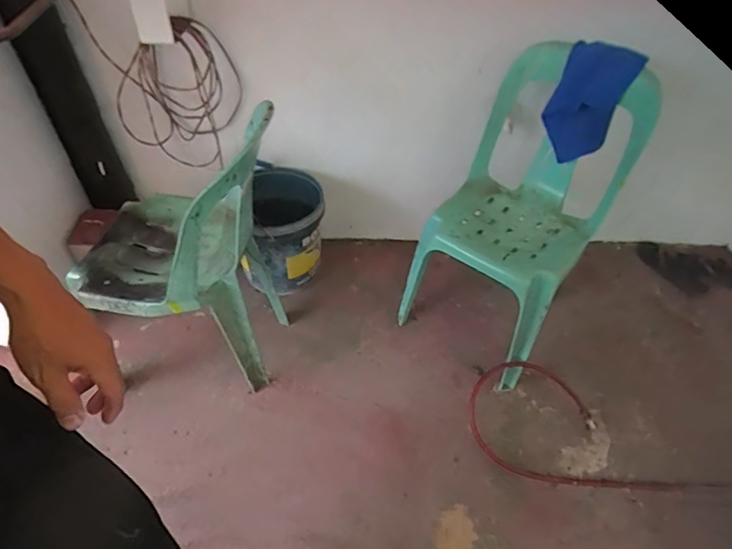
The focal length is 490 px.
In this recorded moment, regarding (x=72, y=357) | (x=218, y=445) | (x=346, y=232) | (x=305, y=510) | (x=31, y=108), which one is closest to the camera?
(x=72, y=357)

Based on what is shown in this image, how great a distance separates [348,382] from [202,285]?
0.54 meters

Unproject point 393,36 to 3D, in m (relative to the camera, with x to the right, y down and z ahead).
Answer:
(0.060, -0.516, 1.052)

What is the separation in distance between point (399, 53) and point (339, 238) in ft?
3.09

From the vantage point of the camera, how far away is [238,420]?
136.5 cm

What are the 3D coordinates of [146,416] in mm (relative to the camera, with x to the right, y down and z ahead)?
(-614, 398, 1355)

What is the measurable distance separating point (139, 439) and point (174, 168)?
85.0cm

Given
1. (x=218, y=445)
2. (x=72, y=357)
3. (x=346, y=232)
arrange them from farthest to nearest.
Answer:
(x=346, y=232), (x=218, y=445), (x=72, y=357)

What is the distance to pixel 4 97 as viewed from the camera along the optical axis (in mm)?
1376

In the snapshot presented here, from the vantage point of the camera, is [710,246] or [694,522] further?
[710,246]

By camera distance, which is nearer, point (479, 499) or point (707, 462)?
point (479, 499)

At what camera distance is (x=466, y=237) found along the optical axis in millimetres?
1262

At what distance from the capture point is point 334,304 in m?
1.65

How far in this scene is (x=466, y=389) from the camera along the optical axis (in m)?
1.40

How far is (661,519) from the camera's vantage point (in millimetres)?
1230

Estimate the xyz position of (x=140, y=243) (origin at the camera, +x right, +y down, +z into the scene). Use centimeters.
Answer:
(-58.5, -8.0, 125.9)

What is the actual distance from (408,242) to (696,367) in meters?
1.03

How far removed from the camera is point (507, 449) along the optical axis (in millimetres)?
1299

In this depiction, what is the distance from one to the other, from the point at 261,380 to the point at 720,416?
4.419 feet

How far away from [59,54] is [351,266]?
3.733ft

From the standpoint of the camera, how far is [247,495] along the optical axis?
3.974ft

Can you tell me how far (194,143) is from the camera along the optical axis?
1.58m
